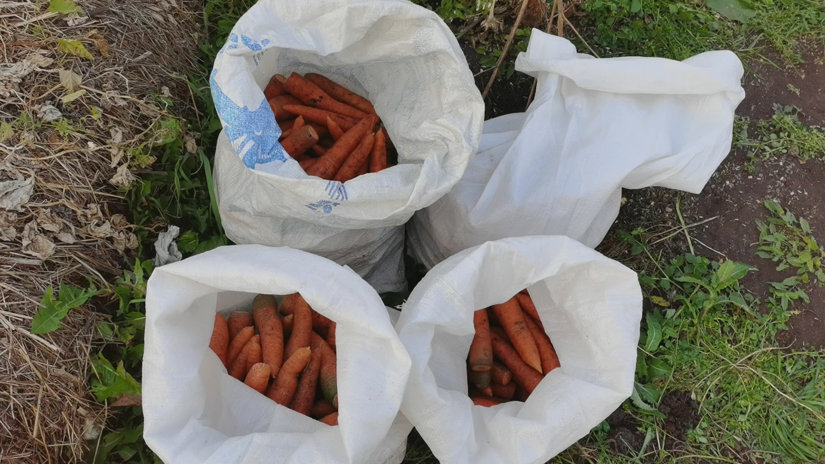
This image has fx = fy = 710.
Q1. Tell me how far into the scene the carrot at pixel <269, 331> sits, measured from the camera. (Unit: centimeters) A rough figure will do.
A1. ~127 centimeters

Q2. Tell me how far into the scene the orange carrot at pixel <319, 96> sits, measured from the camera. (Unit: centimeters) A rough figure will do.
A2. ~141 centimeters

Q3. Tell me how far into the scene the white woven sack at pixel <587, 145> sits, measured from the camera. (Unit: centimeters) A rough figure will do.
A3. ~134 centimeters

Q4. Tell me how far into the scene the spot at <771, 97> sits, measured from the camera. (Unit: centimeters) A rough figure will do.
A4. ~168 centimeters

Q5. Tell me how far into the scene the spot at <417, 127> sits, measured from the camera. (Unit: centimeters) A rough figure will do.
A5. ~131 centimeters

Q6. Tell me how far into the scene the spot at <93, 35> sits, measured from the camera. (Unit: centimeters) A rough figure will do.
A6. ~139 centimeters

